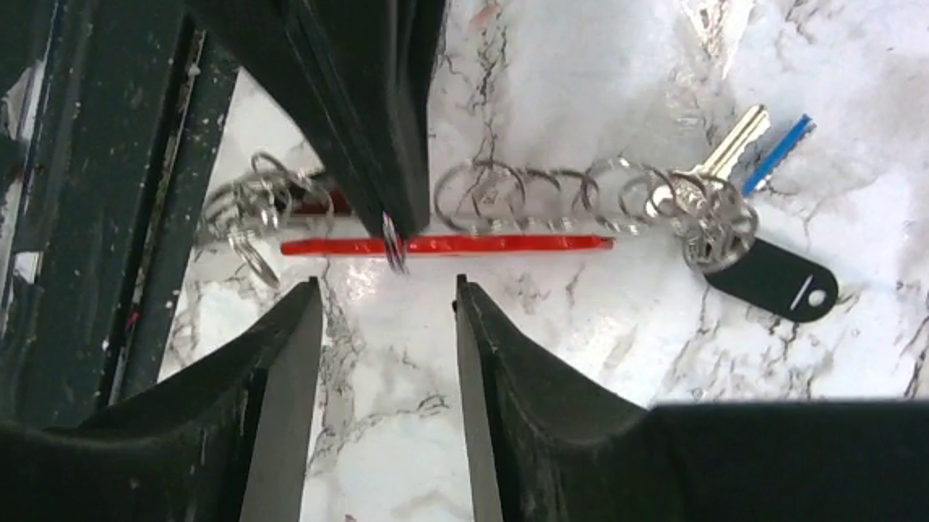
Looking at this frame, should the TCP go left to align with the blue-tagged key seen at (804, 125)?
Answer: No.
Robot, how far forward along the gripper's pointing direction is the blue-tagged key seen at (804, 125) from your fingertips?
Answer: 3.1 inches.
